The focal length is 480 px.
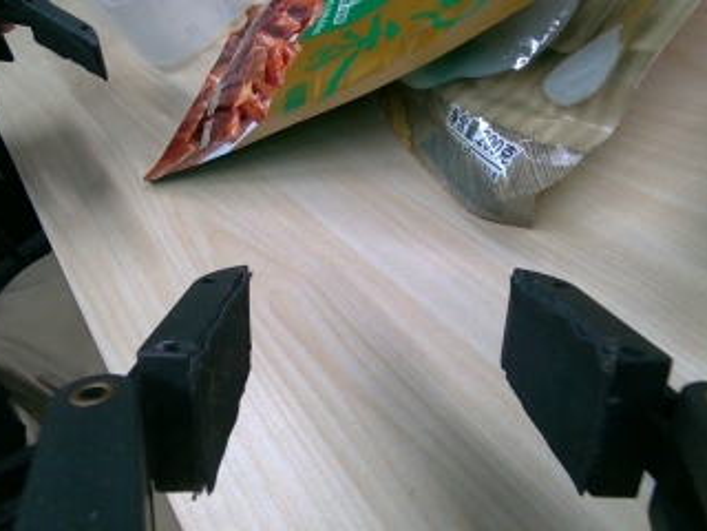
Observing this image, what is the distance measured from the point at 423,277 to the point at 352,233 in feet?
0.122

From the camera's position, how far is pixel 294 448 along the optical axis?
0.154 meters

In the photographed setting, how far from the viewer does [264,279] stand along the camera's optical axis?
0.642 feet

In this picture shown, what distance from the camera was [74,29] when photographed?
21.3cm

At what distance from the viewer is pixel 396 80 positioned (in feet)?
0.683

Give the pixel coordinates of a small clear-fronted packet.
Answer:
[480,138]

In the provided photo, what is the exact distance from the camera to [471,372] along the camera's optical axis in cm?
15.1

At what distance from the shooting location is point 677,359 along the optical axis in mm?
137

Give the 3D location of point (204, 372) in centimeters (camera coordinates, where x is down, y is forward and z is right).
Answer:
(1.6, 6.9, -2.2)

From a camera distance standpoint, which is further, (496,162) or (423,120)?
(423,120)

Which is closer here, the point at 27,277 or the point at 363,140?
the point at 363,140

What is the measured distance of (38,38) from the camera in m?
0.225

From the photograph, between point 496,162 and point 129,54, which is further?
point 129,54

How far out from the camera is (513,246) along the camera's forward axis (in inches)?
6.72

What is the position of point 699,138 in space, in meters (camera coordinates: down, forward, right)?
(-0.044, 0.172, 0.121)

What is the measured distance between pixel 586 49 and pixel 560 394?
0.421 ft

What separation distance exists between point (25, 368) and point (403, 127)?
317 mm

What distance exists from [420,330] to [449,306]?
0.042ft
